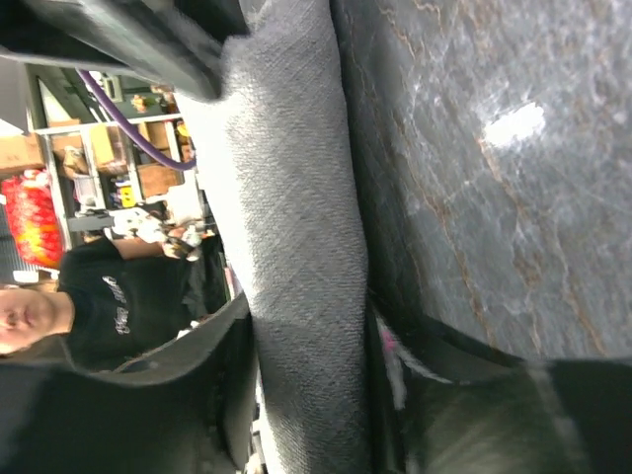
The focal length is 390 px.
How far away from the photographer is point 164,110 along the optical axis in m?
3.93

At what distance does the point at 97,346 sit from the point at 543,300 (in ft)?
3.27

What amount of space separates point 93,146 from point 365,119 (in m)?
3.81

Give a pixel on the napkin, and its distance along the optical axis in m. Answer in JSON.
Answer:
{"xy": [297, 227], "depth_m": 0.101}

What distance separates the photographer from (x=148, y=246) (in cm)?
101.8

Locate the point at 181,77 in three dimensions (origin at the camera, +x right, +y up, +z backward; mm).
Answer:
(-34, 41, -97)

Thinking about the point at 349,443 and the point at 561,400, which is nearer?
the point at 561,400

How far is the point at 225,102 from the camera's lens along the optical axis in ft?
0.33

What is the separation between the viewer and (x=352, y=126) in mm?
128

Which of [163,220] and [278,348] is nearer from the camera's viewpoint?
[278,348]

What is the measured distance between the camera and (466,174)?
0.08 m

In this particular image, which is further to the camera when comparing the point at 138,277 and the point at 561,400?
the point at 138,277

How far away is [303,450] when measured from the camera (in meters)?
0.10

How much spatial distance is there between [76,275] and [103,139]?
292.6 centimetres

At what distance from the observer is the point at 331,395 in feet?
0.33

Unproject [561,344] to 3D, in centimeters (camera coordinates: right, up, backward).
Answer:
(4.3, -1.9, -6.7)

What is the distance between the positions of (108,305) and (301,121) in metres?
0.94

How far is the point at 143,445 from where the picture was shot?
0.06 metres
